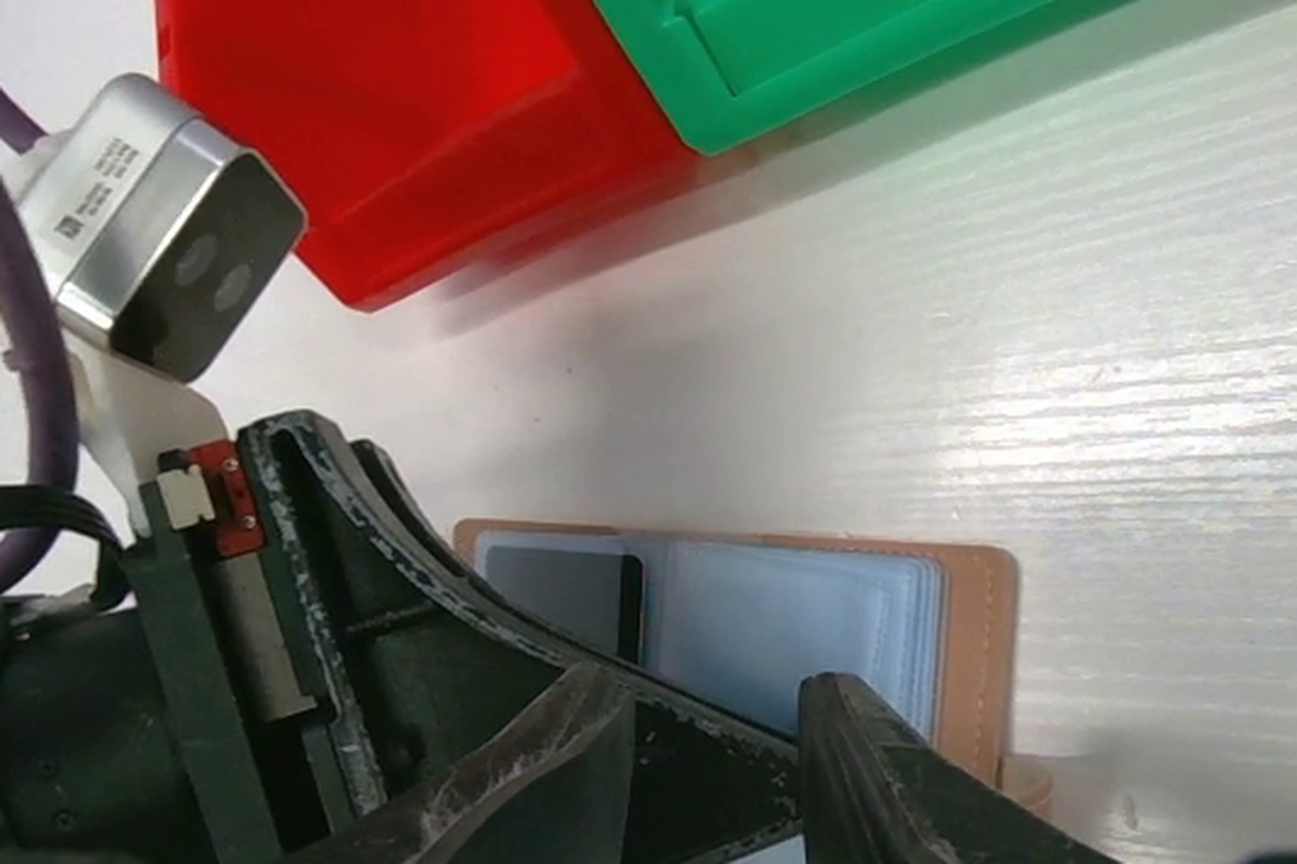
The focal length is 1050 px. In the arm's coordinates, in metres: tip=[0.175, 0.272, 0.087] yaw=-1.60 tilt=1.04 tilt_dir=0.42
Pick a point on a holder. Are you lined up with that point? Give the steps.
Holder: at (801, 624)
Going straight down, the gripper lands at: (944, 668)
Error right in the picture ~ -0.033 m
Error up in the picture ~ 0.008 m
Picture right, in the arm's axes = (cos(yaw), sin(yaw)) = (cos(-1.60), sin(-1.60)) = (-0.029, -1.000)
Picture up, in the arm's axes = (-sin(yaw), cos(yaw)) = (1.000, -0.029)
Move = error right * picture right + error up * picture up = -0.033 * (-0.029, -1.000) + 0.008 * (1.000, -0.029) = (0.009, 0.033) m
Goal = tip + move = (0.175, 0.272) + (0.009, 0.033) = (0.184, 0.305) m
Distance to move = sqrt(0.009**2 + 0.033**2) = 0.034 m
Lined up (within 0.02 m)? 0.034 >= 0.02, so no
